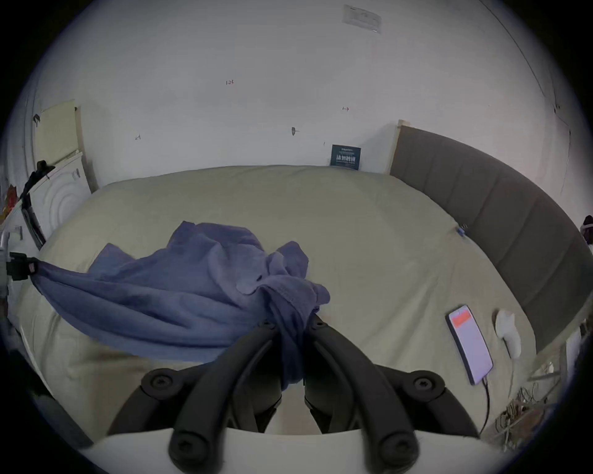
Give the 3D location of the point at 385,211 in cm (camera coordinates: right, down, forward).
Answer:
(27.2, -8.0, 49.2)

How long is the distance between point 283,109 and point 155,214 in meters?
0.757

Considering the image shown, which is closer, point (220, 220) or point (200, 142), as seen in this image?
point (220, 220)

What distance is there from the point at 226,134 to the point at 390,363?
107.1cm

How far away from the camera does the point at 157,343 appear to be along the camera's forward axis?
131mm

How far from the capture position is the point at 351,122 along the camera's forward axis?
0.799 meters

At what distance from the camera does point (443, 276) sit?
288 mm

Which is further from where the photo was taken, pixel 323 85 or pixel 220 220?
pixel 323 85

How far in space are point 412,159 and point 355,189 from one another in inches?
15.77

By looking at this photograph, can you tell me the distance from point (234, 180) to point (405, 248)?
633mm

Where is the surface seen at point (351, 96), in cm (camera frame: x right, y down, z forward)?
(28.8, -74.6, 70.4)

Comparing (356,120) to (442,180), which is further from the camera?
(356,120)

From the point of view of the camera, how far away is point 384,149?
894mm

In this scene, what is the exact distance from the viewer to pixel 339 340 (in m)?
0.075

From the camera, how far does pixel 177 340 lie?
137mm

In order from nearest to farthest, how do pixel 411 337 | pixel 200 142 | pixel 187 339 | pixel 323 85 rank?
pixel 187 339 → pixel 411 337 → pixel 323 85 → pixel 200 142

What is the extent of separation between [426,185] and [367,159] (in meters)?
0.437

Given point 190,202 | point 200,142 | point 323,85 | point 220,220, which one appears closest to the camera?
point 220,220

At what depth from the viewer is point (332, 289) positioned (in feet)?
0.912

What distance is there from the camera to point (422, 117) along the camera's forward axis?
746 mm

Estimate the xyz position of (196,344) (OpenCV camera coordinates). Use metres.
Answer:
(-0.103, 0.111, 0.140)

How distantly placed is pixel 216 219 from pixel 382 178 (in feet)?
2.550

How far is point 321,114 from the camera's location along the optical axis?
0.769 meters
